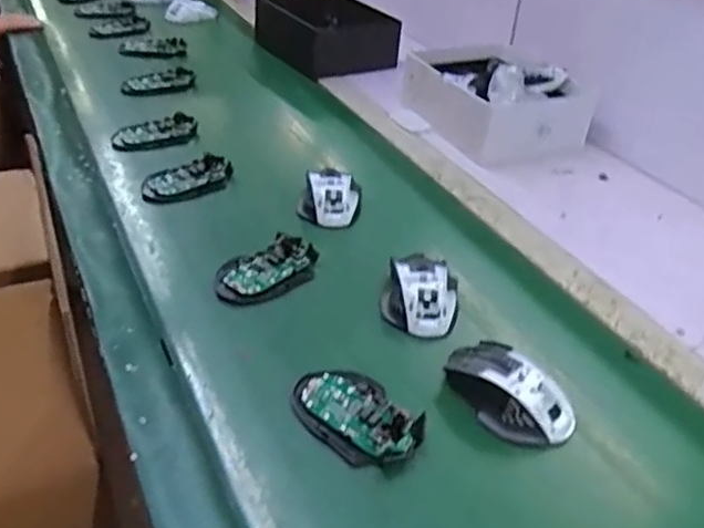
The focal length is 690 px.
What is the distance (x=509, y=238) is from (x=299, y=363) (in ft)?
1.04

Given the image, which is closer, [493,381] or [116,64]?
[493,381]

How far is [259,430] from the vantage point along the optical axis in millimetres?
546

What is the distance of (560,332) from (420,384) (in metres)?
0.15

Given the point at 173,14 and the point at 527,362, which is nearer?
the point at 527,362

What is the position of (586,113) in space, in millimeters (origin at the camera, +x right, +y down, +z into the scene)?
(345, -222, 1006)

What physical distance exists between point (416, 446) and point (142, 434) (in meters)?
0.21

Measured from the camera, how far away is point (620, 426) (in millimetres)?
567

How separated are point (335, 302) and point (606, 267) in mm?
318

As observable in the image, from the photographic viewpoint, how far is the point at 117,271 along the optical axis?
701mm

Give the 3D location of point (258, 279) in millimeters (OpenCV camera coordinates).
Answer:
(-94, 16, 691)

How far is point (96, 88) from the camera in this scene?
1090mm

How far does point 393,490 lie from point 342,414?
2.78 inches

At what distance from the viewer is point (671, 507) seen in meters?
0.54

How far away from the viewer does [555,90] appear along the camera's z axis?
1012 millimetres

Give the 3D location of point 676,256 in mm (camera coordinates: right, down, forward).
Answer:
(376, -9, 786)

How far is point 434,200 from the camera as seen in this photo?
2.789ft

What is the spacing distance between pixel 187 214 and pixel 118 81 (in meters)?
0.43

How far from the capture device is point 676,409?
1.917ft

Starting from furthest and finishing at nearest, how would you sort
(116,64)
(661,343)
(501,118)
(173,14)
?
(173,14), (116,64), (501,118), (661,343)

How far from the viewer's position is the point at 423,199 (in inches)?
33.55

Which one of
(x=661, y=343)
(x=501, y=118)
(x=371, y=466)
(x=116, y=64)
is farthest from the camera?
(x=116, y=64)

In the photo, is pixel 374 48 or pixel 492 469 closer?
pixel 492 469
